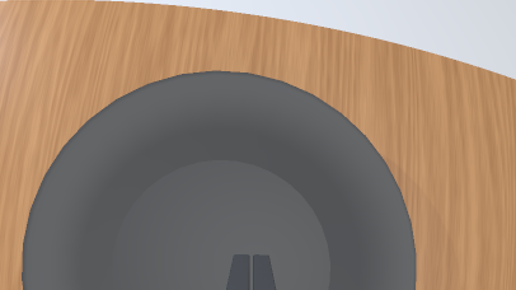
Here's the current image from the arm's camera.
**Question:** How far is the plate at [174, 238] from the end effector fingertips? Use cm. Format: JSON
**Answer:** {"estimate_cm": 9.6}

